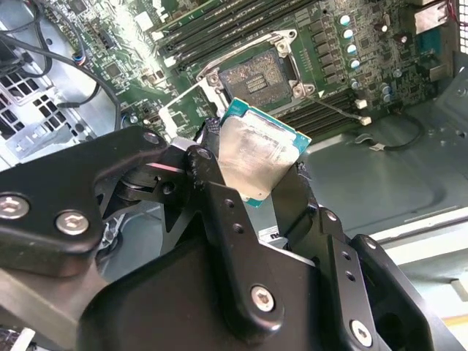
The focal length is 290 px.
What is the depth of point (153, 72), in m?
0.284
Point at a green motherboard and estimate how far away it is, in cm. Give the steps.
Location: (176, 58)
Opposite edges: (90, 69), (430, 69)
Apparent size = 430 - 90 = 340 px
Actual size ≈ 31.9 cm
Depth = focal length * actual size / apparent size = 290 * 31.9 / 340 = 27.2 cm
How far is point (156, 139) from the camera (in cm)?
10.5
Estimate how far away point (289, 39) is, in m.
0.263
